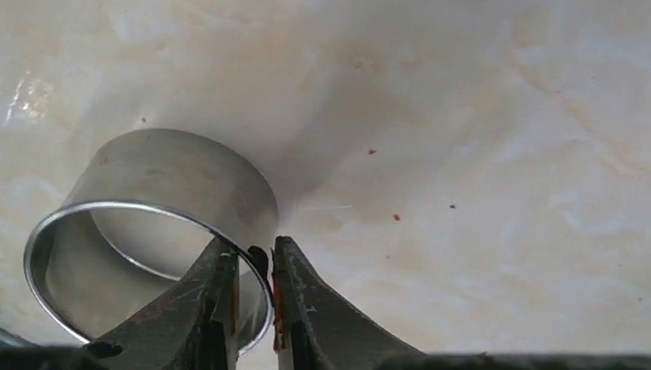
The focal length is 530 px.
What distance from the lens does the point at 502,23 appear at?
0.13 meters

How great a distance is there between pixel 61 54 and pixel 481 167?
123mm

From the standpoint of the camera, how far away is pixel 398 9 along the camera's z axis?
129mm

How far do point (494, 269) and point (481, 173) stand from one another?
40mm

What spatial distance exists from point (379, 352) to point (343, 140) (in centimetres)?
8.4

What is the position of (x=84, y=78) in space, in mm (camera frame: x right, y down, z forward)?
(-69, -30, 143)

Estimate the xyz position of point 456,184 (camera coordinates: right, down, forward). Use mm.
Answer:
(38, 0, 160)

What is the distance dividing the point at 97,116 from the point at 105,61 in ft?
0.06

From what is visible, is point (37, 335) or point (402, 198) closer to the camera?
point (402, 198)

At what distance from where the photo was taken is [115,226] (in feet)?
0.56

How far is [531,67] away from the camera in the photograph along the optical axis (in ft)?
0.45

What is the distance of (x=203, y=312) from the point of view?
9.0 centimetres

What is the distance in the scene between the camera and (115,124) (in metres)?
0.15

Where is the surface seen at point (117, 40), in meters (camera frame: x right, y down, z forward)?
(-0.056, -0.039, 0.136)

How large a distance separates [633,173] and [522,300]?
0.06 metres

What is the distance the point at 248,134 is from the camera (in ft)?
0.50

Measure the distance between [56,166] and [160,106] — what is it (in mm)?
46

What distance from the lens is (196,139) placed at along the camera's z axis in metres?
0.15

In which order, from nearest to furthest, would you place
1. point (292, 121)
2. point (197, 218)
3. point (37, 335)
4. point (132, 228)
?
point (197, 218)
point (292, 121)
point (132, 228)
point (37, 335)

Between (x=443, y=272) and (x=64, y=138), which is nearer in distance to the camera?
(x=64, y=138)

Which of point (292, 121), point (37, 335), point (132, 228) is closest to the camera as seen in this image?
point (292, 121)

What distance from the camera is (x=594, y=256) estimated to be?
0.17 m

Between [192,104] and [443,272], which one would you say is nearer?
[192,104]
